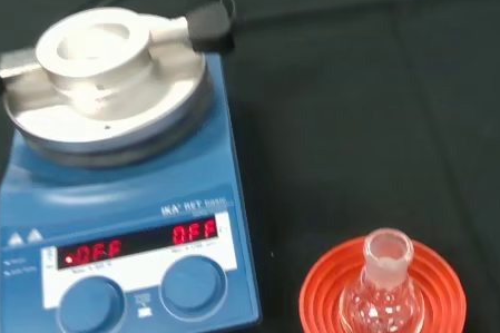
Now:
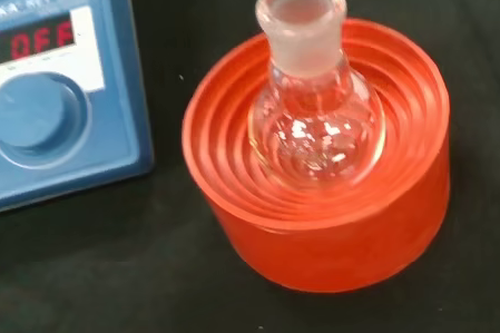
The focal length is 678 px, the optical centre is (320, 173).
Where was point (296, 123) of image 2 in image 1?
[373, 308]
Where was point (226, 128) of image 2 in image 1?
[322, 303]
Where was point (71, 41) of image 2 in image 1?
[215, 235]
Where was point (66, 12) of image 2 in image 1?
[212, 215]
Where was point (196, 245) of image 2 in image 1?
out of view
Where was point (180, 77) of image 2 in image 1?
[271, 254]
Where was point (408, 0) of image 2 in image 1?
[428, 211]
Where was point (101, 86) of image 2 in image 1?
[235, 267]
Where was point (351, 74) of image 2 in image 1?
[407, 281]
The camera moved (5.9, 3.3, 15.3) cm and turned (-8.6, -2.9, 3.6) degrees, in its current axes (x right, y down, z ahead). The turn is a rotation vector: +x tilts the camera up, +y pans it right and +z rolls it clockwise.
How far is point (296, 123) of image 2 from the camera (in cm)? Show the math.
Same point in image 1: (373, 308)
Lens distortion: small
Corrected for the turn = (373, 308) rotated by (8.6, 2.9, -3.6) degrees = (412, 200)
Shift in x = 412 - 296 = 116 px
Pixels from centre = 412 - 320 = 92 px
Depth = (focal length · move right - pixels from centre · move ahead) / shift = (678 · 5.9 - 92 · 15.3) / 116 = (4000.2 - 1407.6) / 116 = 2592.6 / 116 = 22.3 cm
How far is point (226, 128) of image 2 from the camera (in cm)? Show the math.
Same point in image 1: (322, 303)
Lens distortion: small
Corrected for the turn = (322, 303) rotated by (8.6, 2.9, -3.6) degrees = (361, 198)
Shift in x = 361 - 226 = 135 px
Pixels from centre = 361 - 320 = 41 px
Depth = (focal length · move right - pixels from centre · move ahead) / shift = (678 · 5.9 - 41 · 15.3) / 135 = (4000.2 - 627.3) / 135 = 3372.9 / 135 = 25.0 cm
